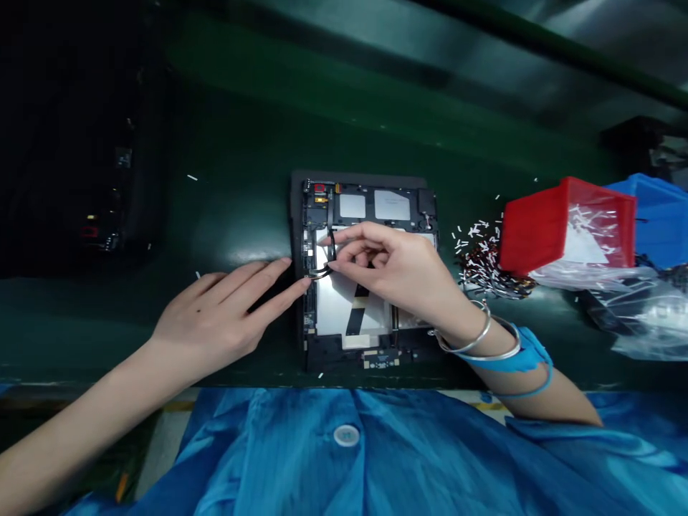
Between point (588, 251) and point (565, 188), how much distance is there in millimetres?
103

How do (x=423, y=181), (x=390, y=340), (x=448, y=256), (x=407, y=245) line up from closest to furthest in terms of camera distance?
(x=407, y=245) → (x=390, y=340) → (x=423, y=181) → (x=448, y=256)

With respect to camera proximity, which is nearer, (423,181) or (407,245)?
(407,245)

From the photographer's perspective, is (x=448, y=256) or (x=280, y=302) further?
(x=448, y=256)

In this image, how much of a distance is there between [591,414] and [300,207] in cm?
35.3

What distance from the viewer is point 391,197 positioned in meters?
0.244

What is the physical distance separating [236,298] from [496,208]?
35.4 centimetres

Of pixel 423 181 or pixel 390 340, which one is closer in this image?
pixel 390 340

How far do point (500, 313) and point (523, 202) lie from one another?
0.621 ft

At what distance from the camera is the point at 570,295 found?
35.7 cm

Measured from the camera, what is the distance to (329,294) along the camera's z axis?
0.695ft

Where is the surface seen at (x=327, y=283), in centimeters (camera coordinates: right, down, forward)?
(-1.7, 3.3, 21.2)

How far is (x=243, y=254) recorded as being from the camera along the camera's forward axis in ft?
0.731

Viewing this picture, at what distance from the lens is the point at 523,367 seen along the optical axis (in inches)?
7.28

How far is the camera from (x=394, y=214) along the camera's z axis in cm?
24.2

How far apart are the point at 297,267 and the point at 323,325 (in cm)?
7.4

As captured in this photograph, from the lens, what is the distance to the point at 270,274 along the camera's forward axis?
16.8cm

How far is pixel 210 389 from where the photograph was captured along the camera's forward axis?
0.297 m

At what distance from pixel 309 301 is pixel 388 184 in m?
0.181

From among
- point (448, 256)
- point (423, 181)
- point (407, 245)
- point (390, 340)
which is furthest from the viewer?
point (448, 256)

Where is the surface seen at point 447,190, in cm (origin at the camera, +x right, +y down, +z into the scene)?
(13.2, -11.6, 30.2)

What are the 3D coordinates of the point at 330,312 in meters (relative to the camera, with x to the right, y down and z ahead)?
(-0.014, 0.068, 0.210)

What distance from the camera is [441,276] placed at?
6.41 inches
